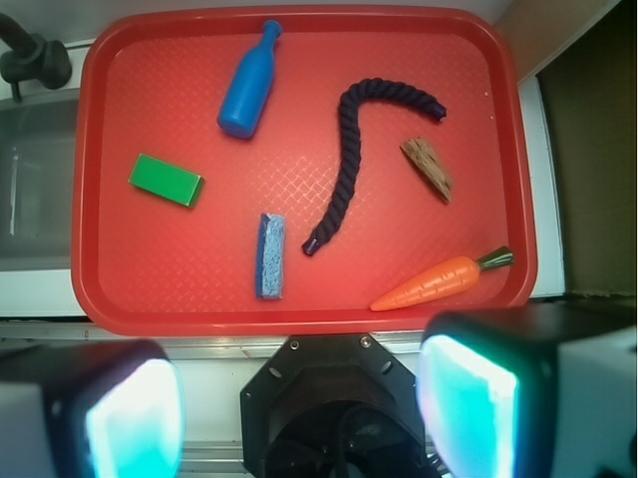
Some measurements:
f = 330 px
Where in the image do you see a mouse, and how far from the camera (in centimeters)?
I can't spot any mouse.

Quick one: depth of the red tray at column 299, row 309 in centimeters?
29.2 cm

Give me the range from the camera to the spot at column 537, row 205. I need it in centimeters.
31.3 cm

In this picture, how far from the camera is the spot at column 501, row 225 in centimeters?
30.3 cm

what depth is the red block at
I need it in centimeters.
I can't answer that: there isn't a red block in the photo.

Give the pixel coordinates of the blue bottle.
column 247, row 84

